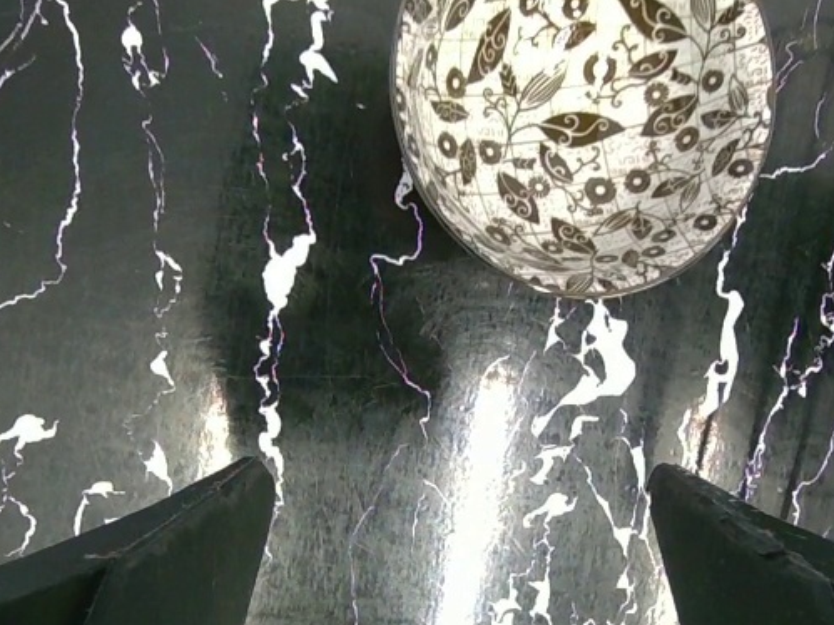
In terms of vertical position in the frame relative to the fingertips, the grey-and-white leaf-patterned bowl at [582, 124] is further up.
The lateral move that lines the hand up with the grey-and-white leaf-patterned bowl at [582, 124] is 4.0 cm right.
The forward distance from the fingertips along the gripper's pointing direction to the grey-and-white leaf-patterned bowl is 14.0 cm.
